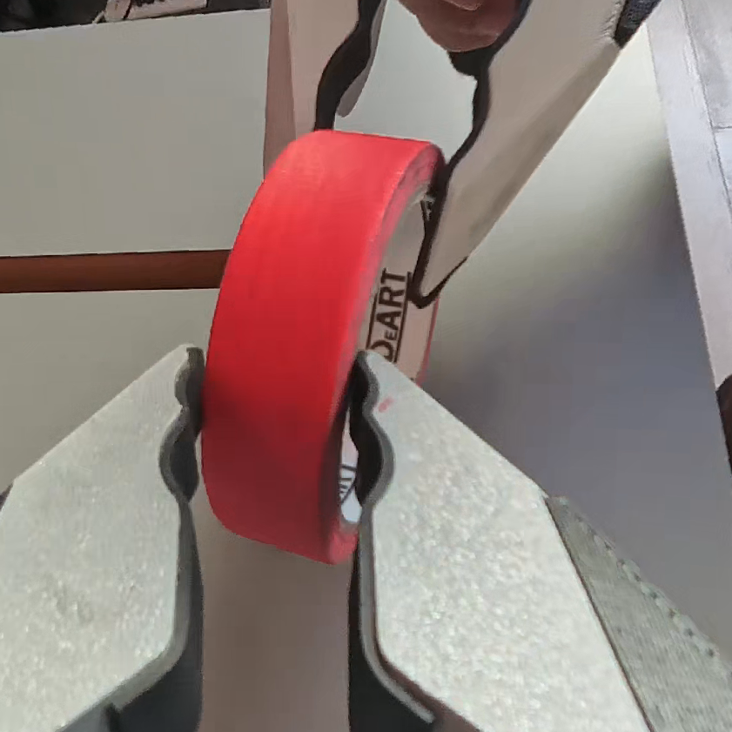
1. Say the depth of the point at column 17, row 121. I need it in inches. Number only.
14.0
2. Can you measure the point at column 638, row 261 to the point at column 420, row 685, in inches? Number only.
10.2
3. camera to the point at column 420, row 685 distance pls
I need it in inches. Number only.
2.7
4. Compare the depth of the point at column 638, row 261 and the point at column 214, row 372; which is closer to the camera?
point at column 214, row 372
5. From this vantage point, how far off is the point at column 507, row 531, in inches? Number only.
3.5
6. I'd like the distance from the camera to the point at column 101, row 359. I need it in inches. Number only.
11.2
